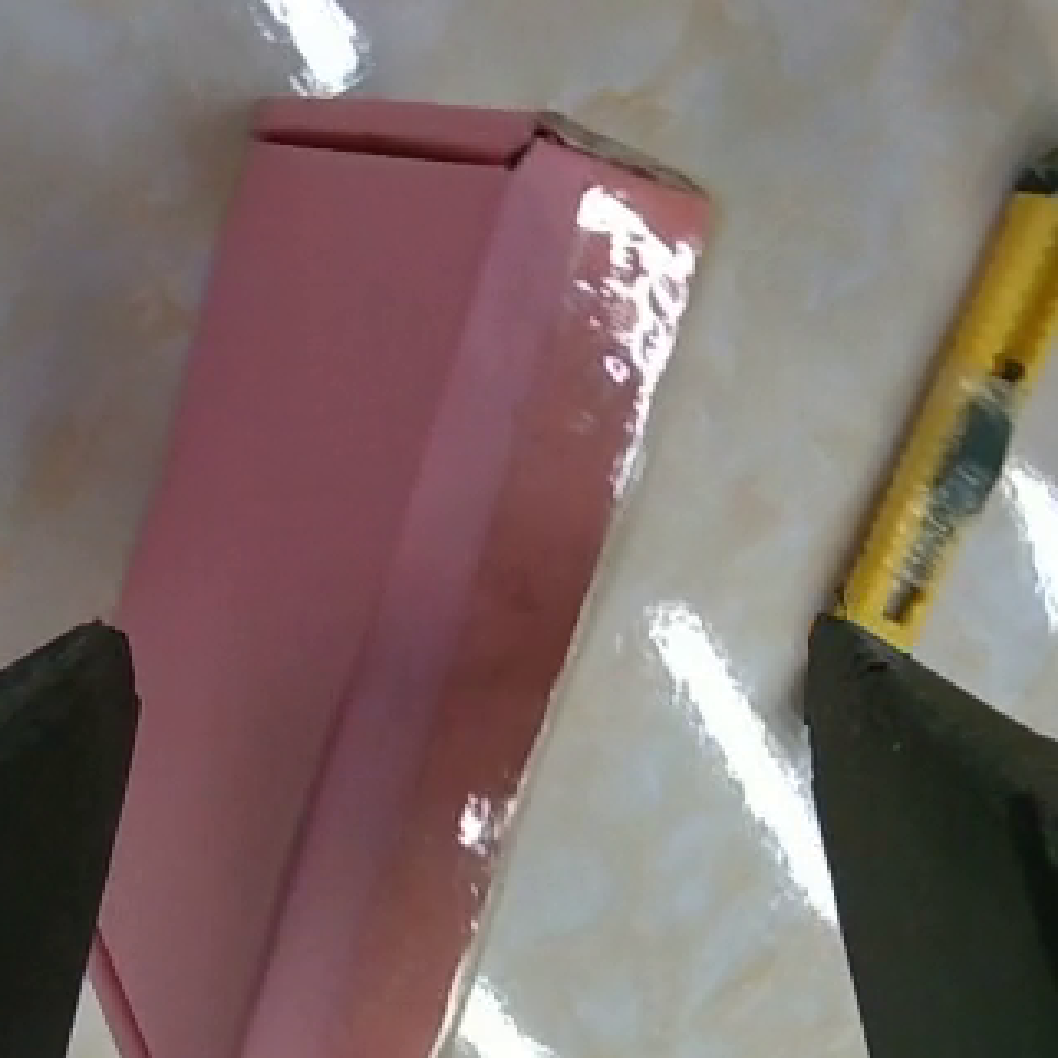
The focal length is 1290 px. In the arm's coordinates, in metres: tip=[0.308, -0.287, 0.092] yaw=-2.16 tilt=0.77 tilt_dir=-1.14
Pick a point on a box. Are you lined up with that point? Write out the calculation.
Box: pixel (449, 288)
Spot straight below the gripper: (463, 655)
Offset right in the image ≈ -0.003 m
Offset up in the image ≈ 0.042 m
Image right, in the arm's axes = (cos(yaw), sin(yaw)) = (cos(-2.16), sin(-2.16)) = (-0.556, -0.831)
Image up, in the arm's axes = (-sin(yaw), cos(yaw)) = (0.831, -0.556)
Move = offset right × image right + offset up × image up = -0.003 × (-0.556, -0.831) + 0.042 × (0.831, -0.556) = (0.037, -0.021) m
Target = tip + move = (0.308, -0.287) + (0.037, -0.021) = (0.345, -0.308) m
Length of the move = √(0.037² + (-0.021)²) = 0.043 m
Lined up (within 0.02 m)? 0.043 ≥ 0.02, so no
